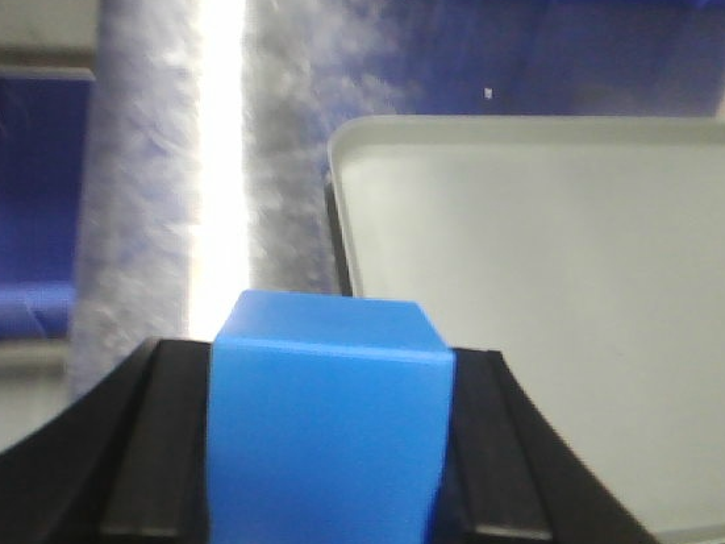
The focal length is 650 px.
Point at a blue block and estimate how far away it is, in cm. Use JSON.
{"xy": [330, 389], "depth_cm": 9.0}
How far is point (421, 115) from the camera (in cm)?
40.9
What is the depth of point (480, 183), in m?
0.38
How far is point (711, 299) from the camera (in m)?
0.35
